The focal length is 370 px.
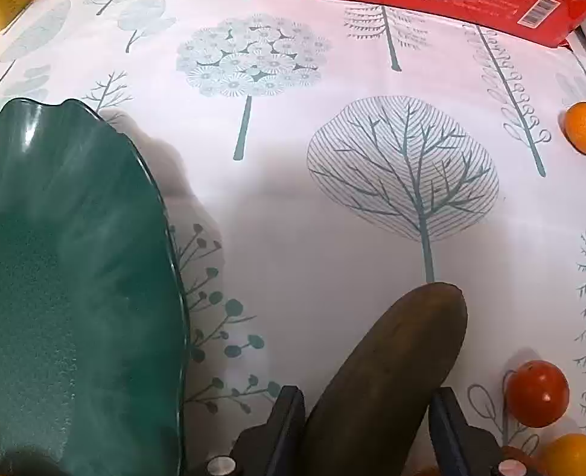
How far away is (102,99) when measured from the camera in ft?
0.587

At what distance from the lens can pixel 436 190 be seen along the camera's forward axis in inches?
6.53

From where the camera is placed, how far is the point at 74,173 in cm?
13.8

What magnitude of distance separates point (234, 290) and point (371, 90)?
0.432 feet

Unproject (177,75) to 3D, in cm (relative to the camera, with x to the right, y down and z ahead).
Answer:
(-6.7, -9.2, 18.8)

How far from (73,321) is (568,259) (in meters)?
0.234

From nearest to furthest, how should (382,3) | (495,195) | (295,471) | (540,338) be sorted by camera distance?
(295,471) → (540,338) → (495,195) → (382,3)

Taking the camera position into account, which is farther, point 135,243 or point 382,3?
point 382,3

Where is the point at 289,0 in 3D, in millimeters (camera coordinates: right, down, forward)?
(-11, -174, 231)

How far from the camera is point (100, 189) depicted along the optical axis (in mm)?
133

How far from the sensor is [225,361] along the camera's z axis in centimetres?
12.7

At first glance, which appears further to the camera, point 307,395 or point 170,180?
point 170,180

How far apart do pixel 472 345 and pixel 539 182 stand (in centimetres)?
11.3

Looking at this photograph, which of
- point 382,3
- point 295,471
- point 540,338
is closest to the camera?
point 295,471

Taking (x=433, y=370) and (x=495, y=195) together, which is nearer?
(x=433, y=370)

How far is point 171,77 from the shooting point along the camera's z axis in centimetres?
18.7

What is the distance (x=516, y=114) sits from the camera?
20.2cm

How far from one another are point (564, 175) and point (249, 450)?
0.228 m

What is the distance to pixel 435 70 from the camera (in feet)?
0.686

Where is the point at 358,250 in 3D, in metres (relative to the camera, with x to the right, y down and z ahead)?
(0.026, 0.005, 0.149)

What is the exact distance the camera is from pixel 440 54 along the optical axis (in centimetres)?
21.9

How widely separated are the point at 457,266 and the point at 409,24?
19.1 centimetres
